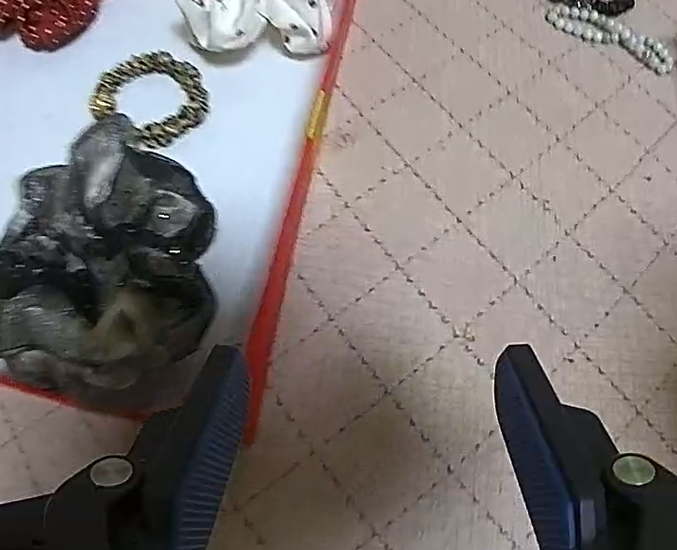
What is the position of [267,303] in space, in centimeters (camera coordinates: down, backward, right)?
(1.0, -19.5, -2.4)

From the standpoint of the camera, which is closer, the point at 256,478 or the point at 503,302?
the point at 256,478

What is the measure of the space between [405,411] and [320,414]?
0.03m

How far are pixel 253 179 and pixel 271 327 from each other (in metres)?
0.07

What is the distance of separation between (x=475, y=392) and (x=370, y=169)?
10.6 cm

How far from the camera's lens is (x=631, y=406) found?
194 mm

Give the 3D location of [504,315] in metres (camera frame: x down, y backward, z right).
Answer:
(0.016, -0.215, 0.063)

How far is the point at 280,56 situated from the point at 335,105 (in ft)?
0.13

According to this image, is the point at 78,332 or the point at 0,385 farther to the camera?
the point at 0,385

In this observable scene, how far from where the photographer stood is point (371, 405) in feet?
0.66

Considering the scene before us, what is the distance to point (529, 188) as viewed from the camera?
240 mm

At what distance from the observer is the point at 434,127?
25.6cm

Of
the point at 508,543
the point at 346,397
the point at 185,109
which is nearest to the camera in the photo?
the point at 508,543

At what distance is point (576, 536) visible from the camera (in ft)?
0.22

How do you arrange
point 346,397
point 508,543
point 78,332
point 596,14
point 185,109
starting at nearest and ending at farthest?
point 78,332 < point 508,543 < point 346,397 < point 185,109 < point 596,14

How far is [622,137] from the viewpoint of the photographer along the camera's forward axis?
24.9cm

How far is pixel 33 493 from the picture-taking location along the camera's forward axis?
0.19m

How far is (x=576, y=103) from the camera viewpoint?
0.850 feet

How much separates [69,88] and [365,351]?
0.674ft

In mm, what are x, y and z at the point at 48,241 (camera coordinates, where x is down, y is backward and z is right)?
(-9, -185, -102)

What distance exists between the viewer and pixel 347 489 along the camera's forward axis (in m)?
0.19

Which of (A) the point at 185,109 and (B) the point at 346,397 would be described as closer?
(B) the point at 346,397

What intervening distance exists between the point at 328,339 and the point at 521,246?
8.6 cm
